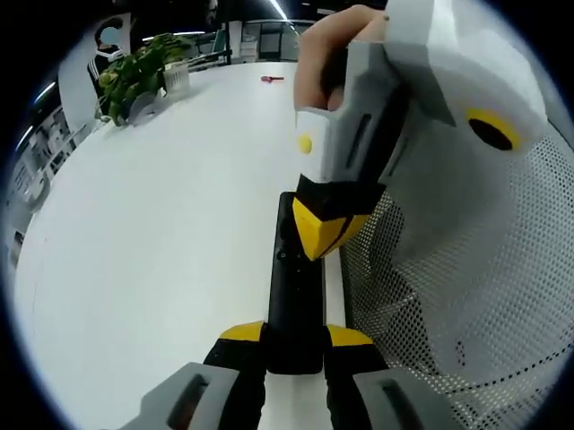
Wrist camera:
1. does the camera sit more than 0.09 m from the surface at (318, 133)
No
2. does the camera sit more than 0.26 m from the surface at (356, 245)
No
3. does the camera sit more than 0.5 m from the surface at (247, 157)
No
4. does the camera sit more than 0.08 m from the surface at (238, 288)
Yes
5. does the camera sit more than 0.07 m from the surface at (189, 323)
Yes
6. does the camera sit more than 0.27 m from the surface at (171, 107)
Yes
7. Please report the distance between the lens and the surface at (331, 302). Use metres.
Around 0.141 m
